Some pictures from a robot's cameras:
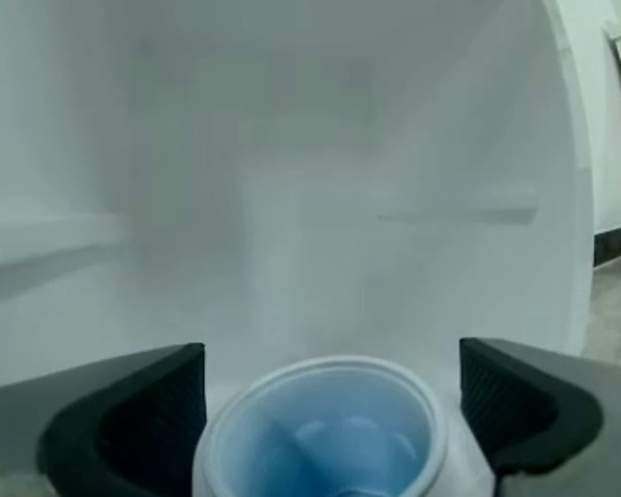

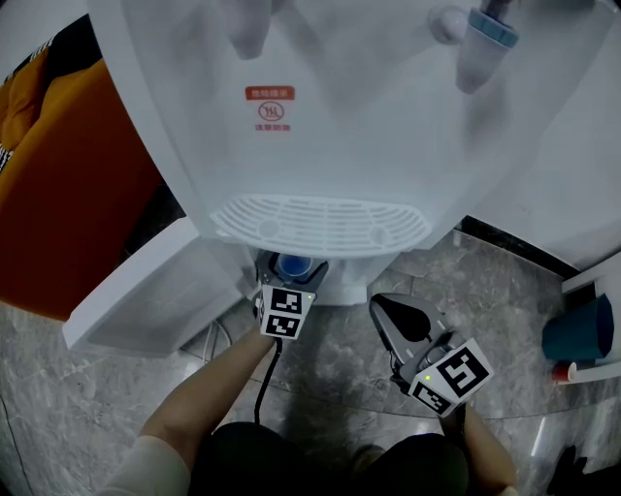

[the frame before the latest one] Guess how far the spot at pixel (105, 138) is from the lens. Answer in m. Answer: Seen from the camera, the spot at pixel (105, 138) lies at a depth of 0.446 meters.
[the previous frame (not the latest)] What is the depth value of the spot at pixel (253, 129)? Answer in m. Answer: The estimated depth of the spot at pixel (253, 129) from the camera is 0.558 meters.
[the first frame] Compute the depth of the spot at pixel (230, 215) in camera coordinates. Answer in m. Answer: The camera depth at the spot at pixel (230, 215) is 0.583 meters.
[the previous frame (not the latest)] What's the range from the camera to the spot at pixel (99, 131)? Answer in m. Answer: By my estimate, the spot at pixel (99, 131) is 0.434 meters from the camera.
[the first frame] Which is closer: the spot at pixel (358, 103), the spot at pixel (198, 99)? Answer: The nearer to the camera, of the spot at pixel (358, 103) and the spot at pixel (198, 99), is the spot at pixel (198, 99).
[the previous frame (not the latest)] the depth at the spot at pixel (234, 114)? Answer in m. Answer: In camera coordinates, the spot at pixel (234, 114) has a depth of 0.536 meters.
